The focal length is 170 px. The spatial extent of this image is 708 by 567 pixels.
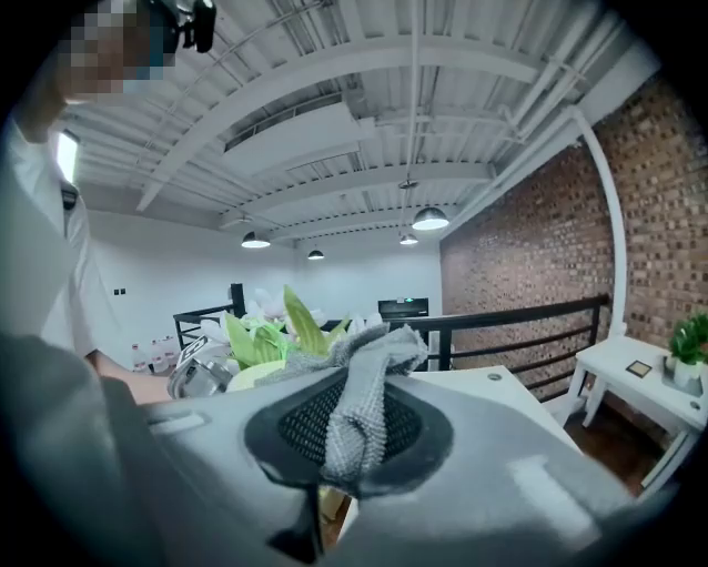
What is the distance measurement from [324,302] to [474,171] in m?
5.805

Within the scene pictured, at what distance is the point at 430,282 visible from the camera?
569.6cm

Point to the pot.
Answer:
(259,372)

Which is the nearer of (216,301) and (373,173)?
(373,173)

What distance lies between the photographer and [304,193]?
274.0cm

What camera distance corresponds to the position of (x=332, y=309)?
628.9cm

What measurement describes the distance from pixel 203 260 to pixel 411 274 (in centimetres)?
604.6

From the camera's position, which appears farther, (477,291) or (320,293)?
(320,293)

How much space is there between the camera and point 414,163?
7.434 ft

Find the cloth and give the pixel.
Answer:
(360, 398)

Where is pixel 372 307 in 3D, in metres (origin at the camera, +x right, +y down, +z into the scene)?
(0.673, 0.901, 6.103)

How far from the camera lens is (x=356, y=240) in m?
5.832

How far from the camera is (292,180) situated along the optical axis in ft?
8.499

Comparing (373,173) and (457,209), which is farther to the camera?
(457,209)

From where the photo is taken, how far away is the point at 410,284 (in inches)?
228.61

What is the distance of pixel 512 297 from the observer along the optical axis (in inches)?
79.21

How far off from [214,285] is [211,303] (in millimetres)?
423

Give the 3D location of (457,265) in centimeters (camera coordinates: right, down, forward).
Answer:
(292.8, -50.8, 428.8)

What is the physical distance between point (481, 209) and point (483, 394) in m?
3.541
